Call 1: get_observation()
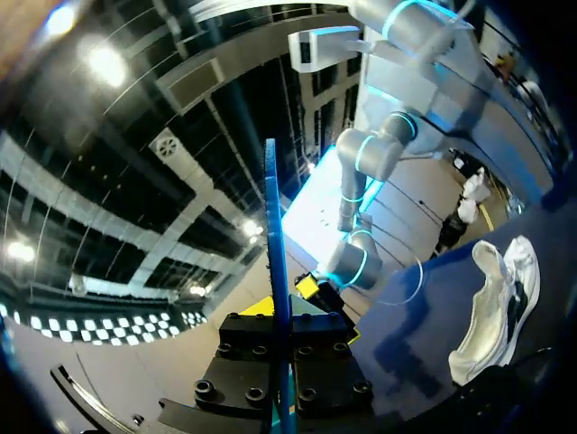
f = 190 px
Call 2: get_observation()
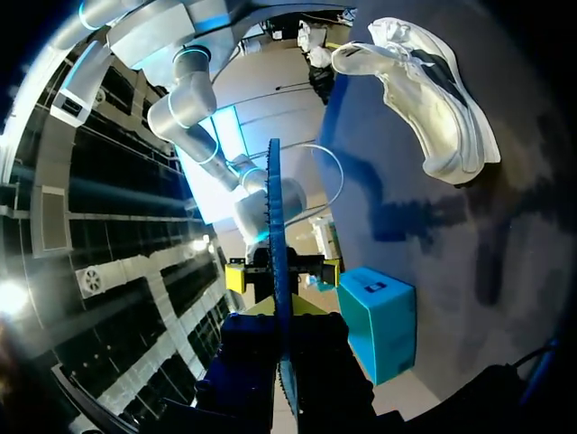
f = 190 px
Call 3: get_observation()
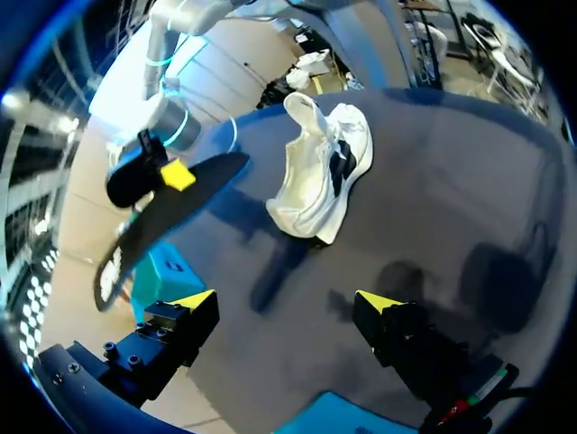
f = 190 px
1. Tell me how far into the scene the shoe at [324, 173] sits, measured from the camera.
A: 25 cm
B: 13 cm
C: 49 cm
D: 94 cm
A
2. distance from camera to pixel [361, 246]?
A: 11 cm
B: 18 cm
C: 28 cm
C
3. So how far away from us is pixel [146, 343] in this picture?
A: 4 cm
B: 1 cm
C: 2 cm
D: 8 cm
A
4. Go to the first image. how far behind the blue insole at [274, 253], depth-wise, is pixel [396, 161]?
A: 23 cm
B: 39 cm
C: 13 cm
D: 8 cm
B
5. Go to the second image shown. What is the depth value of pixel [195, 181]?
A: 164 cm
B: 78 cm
A
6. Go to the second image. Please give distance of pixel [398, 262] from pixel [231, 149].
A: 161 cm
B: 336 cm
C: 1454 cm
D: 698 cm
A
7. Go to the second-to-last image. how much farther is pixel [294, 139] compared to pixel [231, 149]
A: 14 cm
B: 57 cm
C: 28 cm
B
